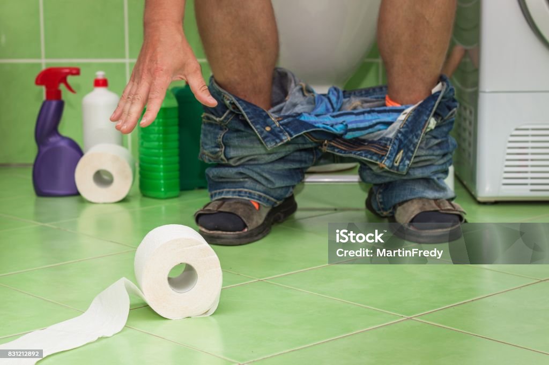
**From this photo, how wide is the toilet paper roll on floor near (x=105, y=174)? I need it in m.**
~0.12 m

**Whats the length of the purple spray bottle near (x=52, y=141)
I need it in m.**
~0.27 m

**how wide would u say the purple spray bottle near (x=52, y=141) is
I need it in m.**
~0.08 m

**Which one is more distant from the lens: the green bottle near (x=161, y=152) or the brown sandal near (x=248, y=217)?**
the green bottle

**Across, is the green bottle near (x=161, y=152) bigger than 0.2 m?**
no

